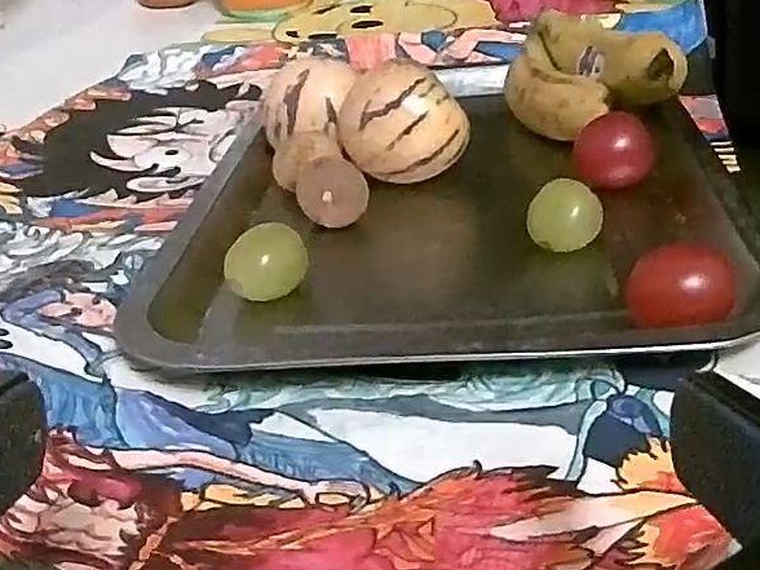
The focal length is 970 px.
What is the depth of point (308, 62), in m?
0.439
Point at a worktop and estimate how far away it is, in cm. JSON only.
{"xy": [38, 60], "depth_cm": 70.2}
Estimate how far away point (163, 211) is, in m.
0.411
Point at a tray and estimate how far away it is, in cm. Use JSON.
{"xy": [451, 279], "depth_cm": 32.8}
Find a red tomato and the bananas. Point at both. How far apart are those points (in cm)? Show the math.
Red tomato: pixel (613, 150), depth: about 37.3 cm
Bananas: pixel (587, 79), depth: about 42.0 cm
Offset in the image plane: about 3.2 cm
Depth offset = 42.0 - 37.3 = 4.7 cm
Straight-line distance = sqrt(offset in the image plane^2 + depth offset^2) = sqrt(3.2^2 + 4.7^2) = 5.7 cm
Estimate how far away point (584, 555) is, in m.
0.195
